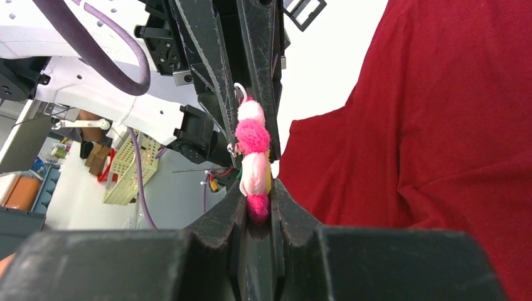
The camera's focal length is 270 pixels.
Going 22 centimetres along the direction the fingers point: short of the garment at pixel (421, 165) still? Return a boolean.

False

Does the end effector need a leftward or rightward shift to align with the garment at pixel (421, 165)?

From what I can see, right.

